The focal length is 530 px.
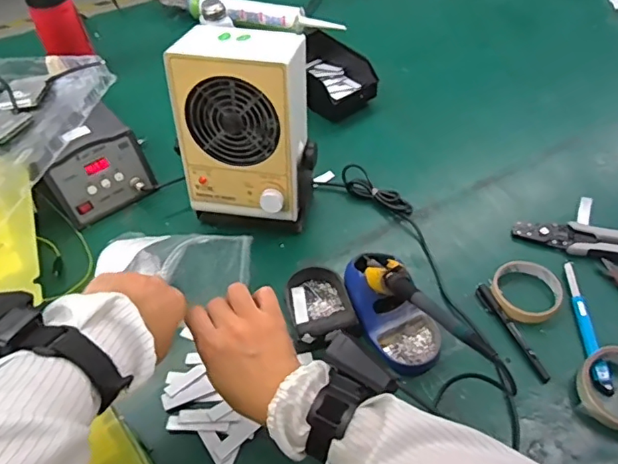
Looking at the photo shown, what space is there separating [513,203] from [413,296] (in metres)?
0.30

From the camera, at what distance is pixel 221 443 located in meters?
0.55

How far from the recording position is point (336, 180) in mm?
782

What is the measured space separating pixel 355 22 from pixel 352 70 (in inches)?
8.53

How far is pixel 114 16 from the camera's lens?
1113mm

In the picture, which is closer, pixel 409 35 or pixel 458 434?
pixel 458 434

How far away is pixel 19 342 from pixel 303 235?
435 millimetres

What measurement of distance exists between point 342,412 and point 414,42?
82.7cm

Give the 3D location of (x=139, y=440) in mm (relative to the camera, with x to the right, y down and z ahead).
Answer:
(-173, 214, 561)

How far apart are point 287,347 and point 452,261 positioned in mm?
286

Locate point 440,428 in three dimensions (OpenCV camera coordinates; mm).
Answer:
(107, 159, 423)

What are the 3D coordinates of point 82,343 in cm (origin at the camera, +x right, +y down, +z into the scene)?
(-14.2, 7.0, 34.6)

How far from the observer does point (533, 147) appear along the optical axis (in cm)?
82.5

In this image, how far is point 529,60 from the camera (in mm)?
980

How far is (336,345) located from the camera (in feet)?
1.59

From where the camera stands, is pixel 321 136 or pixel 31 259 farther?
pixel 321 136

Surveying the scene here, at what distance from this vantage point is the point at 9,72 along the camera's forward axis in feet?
2.68

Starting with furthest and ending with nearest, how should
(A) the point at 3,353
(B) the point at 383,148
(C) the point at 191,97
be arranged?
(B) the point at 383,148 → (C) the point at 191,97 → (A) the point at 3,353

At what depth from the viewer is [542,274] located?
0.65m

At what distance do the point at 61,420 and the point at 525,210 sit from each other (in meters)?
0.64

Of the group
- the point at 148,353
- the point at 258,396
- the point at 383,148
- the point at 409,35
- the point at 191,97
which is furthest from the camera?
the point at 409,35

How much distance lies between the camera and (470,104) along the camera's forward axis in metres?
0.92
